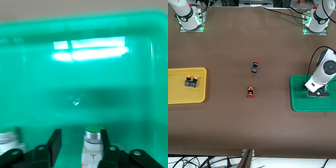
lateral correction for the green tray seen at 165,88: Right by 111 mm
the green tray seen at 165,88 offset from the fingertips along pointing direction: 19 mm
